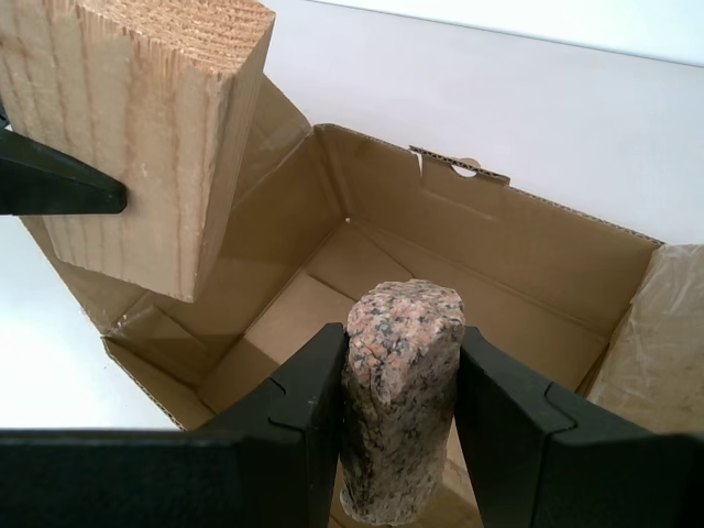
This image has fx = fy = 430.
<question>How much distance separates the camera from the speckled rock @ (398,411)?</question>
<answer>around 8.6 cm</answer>
<question>Of the spot at (530,334) and the bare box floor @ (330,286), which sits deeper in the scene?</question>
<answer>the bare box floor @ (330,286)</answer>
<question>Find the depth of the spot at (617,396).</question>
<answer>around 16.1 cm</answer>
<question>Checking: how far is the spot at (651,383) from my camera right now?</question>
<answer>around 15.3 cm</answer>
